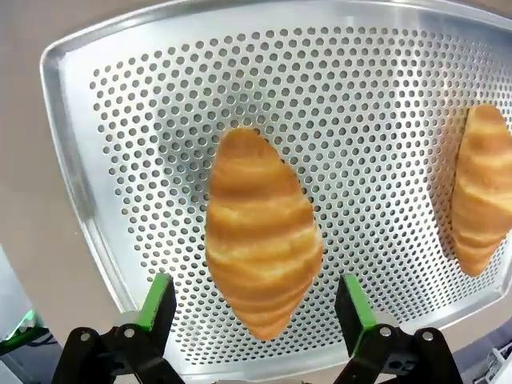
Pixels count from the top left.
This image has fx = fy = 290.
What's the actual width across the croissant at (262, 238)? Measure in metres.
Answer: 0.064 m
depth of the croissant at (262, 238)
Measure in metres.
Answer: 0.144 m
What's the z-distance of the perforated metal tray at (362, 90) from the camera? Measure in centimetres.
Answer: 16.1 cm
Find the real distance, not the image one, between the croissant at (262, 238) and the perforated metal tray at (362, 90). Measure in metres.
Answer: 0.107 m
